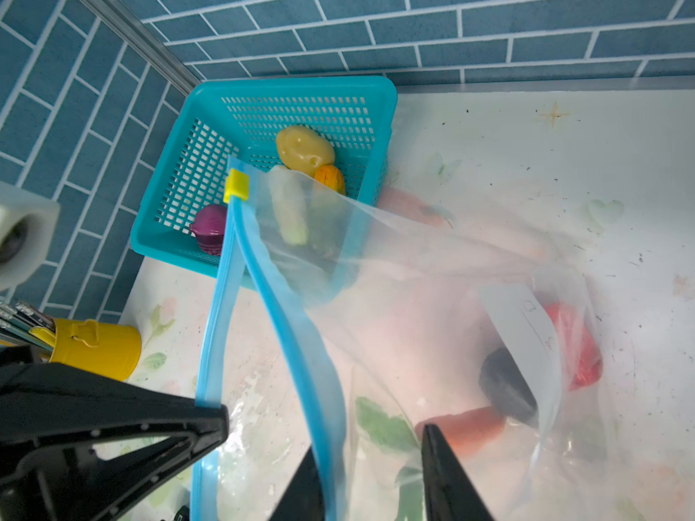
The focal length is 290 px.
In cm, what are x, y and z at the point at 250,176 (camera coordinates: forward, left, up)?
(14.8, 4.6, 3.7)

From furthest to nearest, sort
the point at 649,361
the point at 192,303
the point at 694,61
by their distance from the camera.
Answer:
the point at 192,303 > the point at 694,61 > the point at 649,361

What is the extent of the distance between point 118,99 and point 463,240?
650 millimetres

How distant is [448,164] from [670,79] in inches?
10.90

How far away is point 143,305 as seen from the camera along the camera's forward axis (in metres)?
0.57

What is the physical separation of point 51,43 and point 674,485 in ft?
3.06

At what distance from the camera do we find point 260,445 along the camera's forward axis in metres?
0.40

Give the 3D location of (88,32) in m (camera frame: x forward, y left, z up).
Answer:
(0.539, 0.418, 0.347)

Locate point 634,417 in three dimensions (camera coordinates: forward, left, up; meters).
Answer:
(0.252, -0.277, -0.141)

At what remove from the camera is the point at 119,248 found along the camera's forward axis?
24.16 inches

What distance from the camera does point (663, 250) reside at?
0.912 ft

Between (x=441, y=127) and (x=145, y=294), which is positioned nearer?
(x=441, y=127)

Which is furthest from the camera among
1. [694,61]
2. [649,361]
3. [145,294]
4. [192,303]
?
[145,294]

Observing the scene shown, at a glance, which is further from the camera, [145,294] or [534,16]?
[145,294]

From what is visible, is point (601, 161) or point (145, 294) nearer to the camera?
point (601, 161)

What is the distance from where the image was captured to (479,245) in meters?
0.35

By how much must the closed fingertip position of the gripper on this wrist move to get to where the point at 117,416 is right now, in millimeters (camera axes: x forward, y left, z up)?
(31, 98, -4)

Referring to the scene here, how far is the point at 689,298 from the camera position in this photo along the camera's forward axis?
0.851ft

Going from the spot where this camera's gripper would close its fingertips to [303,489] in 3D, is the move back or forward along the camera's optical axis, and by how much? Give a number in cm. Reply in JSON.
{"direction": "back", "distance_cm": 2.4}

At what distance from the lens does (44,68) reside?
1.647ft

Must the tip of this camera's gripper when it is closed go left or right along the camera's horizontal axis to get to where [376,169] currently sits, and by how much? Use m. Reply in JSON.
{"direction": "right", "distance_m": 0.026}

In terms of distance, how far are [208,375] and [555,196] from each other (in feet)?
1.28

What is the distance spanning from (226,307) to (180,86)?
0.70 meters

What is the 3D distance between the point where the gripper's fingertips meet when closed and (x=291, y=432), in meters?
0.34

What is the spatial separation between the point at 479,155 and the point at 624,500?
0.38m

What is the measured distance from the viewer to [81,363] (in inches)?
18.22

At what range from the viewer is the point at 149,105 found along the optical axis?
628 mm
